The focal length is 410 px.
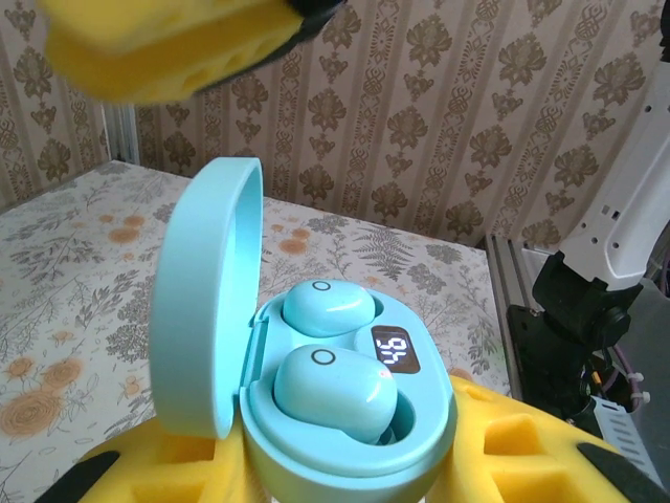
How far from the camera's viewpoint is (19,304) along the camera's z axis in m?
0.437

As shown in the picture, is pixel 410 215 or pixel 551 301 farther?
pixel 410 215

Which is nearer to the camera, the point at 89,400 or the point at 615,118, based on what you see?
the point at 89,400

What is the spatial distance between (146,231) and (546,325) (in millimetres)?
543

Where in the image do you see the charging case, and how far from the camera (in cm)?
(345, 461), 5.9 cm

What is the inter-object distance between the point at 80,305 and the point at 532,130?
68.1cm

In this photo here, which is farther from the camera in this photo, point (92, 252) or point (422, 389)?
point (92, 252)

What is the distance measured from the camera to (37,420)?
1.106 ft

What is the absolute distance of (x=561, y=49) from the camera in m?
0.589

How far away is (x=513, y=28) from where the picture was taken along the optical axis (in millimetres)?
589

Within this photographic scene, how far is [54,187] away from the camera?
0.668 meters

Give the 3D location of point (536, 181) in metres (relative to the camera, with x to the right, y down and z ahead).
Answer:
(0.336, -0.119, 0.688)

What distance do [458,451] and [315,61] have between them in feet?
2.285

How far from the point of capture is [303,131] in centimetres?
73.0

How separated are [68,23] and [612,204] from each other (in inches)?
16.12

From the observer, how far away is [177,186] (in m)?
0.720

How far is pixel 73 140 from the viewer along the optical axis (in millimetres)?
709

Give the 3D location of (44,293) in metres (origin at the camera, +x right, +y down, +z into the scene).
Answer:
(-0.333, 0.047, 0.456)
